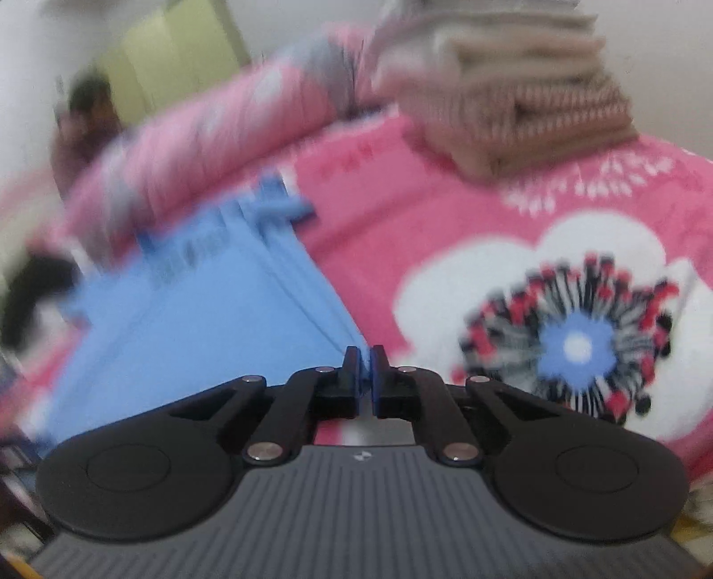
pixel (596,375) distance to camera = 126 mm
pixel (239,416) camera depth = 69 mm
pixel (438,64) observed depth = 232 mm
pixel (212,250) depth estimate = 453 mm
